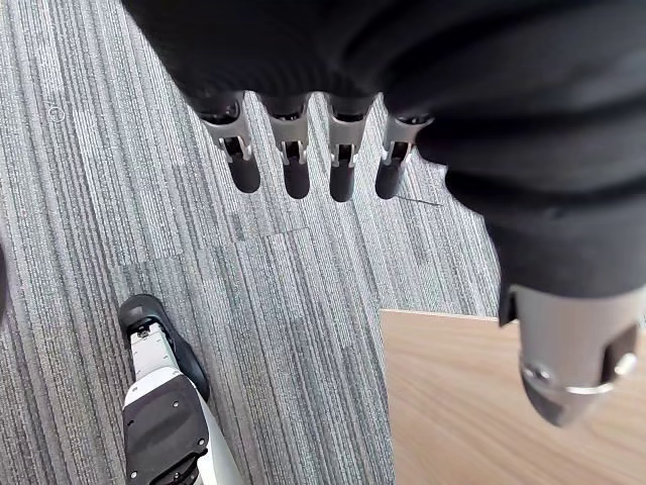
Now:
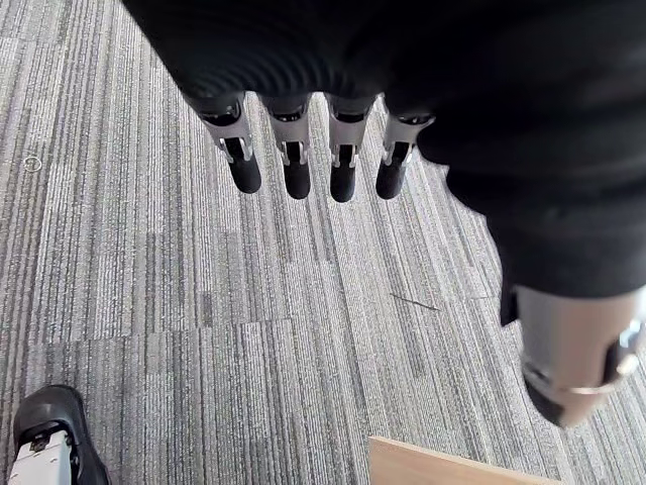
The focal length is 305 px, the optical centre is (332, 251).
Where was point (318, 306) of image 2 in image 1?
[330, 214]
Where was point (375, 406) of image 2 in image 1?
[385, 289]
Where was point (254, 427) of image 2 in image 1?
[291, 311]
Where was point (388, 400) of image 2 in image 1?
[395, 284]
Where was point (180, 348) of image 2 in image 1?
[223, 259]
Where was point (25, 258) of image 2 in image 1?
[82, 200]
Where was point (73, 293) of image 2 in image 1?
[129, 225]
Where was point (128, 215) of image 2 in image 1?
[152, 151]
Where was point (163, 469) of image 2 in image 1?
[230, 343]
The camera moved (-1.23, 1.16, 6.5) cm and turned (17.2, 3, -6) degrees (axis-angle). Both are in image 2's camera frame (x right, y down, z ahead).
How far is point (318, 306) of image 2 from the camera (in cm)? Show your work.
Same point in image 1: (330, 214)
Lens distortion: small
With the camera's turn undone = (330, 214) rotated by (-17.2, -3, 6) degrees = (313, 305)
Disparity in x = 313 - 318 = -5 px, too small to triangulate
Depth by eye ≈ 50.4 cm
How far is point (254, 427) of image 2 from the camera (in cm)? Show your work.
Same point in image 1: (291, 311)
Lens distortion: small
With the camera's turn undone = (291, 311) rotated by (-17.2, -3, 6) degrees = (257, 410)
Disparity in y = 410 - 427 = -17 px
Pixels from centre = 410 - 251 = 159 px
Depth = (focal length × move down - pixels from centre × move ahead) / disparity = (305 × 1.16 - 159 × 6.5) / (-17) = (353.8 - 1033.5) / (-17) = -679.7 / (-17) = 40.0 cm
